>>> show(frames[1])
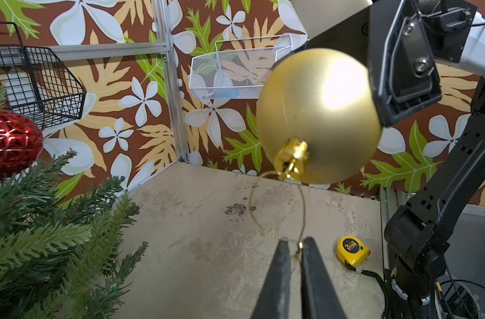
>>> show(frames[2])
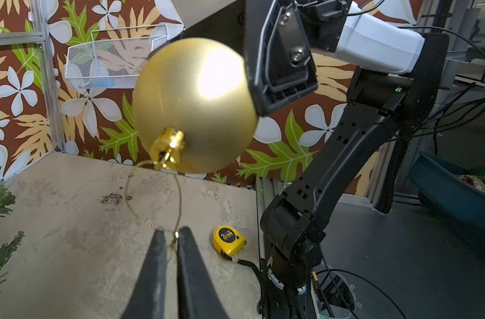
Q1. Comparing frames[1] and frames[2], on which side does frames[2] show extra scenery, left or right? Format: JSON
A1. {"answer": "right"}

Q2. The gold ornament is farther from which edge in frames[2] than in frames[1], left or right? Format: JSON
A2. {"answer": "right"}

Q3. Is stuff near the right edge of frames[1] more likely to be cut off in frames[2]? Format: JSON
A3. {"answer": "no"}

